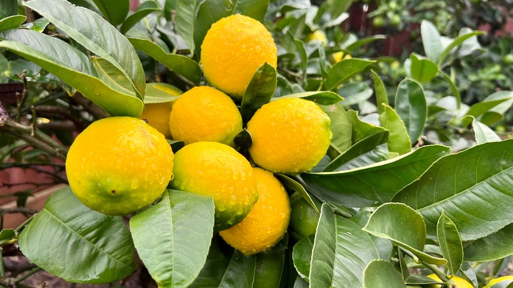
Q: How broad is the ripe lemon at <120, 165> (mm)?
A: 60 millimetres or so.
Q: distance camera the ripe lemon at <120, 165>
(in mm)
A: The ripe lemon at <120, 165> sits about 287 millimetres away.
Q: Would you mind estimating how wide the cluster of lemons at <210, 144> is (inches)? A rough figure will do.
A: About 7 inches across.
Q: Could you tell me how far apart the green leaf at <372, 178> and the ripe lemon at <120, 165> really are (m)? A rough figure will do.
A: Around 0.17 metres.
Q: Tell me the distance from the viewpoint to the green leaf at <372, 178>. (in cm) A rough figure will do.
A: 36 centimetres from the camera.
